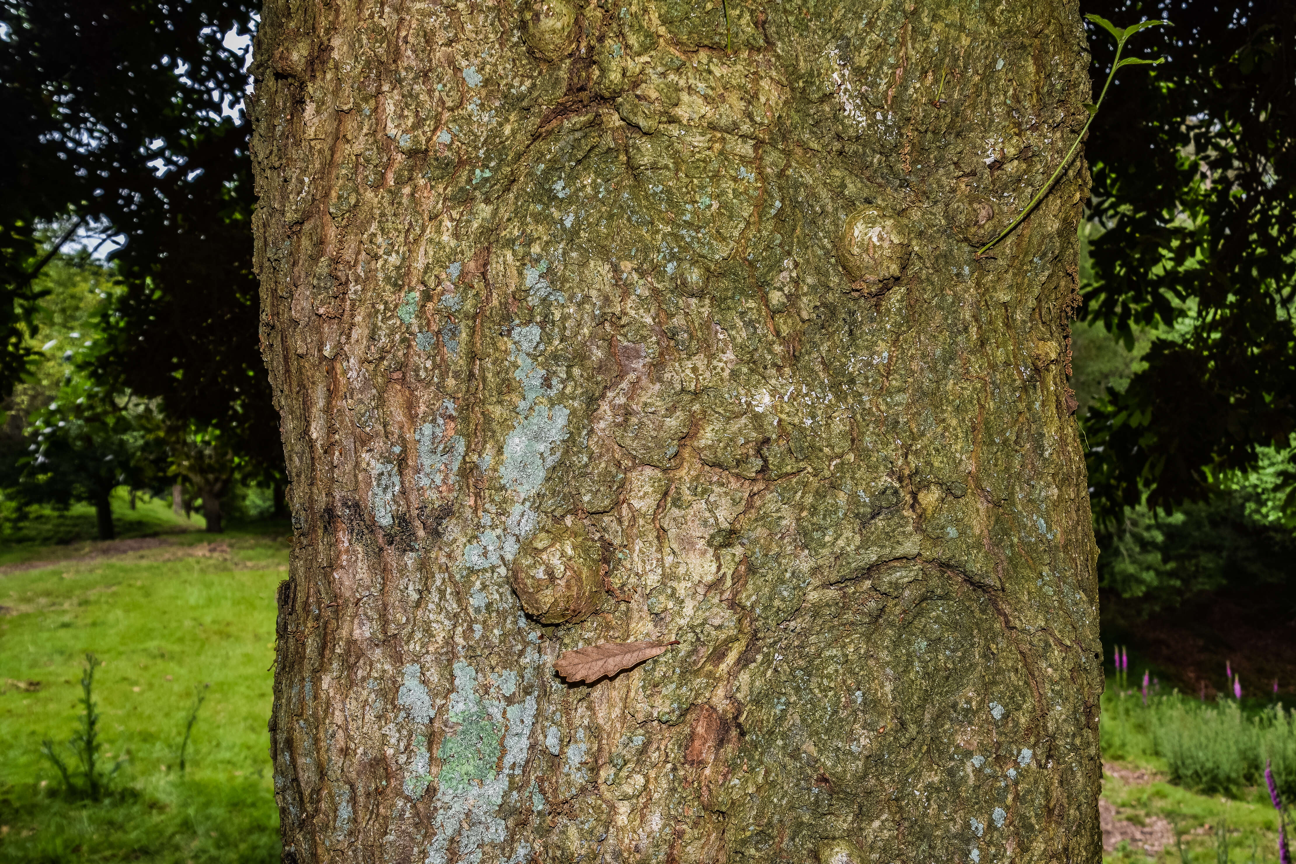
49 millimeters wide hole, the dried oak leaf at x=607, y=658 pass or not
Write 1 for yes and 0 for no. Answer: 1
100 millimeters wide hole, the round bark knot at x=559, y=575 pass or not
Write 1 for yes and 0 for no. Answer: 1
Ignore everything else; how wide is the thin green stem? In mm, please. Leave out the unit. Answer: 4
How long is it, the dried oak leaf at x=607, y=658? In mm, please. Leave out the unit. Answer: 85
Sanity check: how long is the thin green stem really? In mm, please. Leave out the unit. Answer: 189
